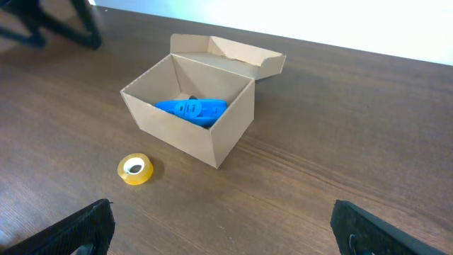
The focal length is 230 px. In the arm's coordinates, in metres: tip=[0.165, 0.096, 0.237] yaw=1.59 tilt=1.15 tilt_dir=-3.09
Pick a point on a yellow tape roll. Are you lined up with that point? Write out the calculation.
Yellow tape roll: pixel (136, 166)
Going straight down, the gripper lands: below the picture
Offset right in the picture ≈ -0.176 m
Offset up in the picture ≈ 0.176 m
Picture right, in the arm's axes = (cos(yaw), sin(yaw)) = (cos(1.59), sin(1.59)) = (-0.019, 1.000)
Picture up, in the arm's axes = (-sin(yaw), cos(yaw)) = (-1.000, -0.019)
Move = offset right · picture right + offset up · picture up = -0.176 · (-0.019, 1.000) + 0.176 · (-1.000, -0.019) = (-0.173, -0.179) m
New position = tip + move = (0.165, 0.096) + (-0.173, -0.179) = (-0.008, -0.083) m
Distance to move = √((-0.173)² + (-0.179)²) = 0.249 m
Lined up (within 0.02 m)? 0.249 ≥ 0.02, so no
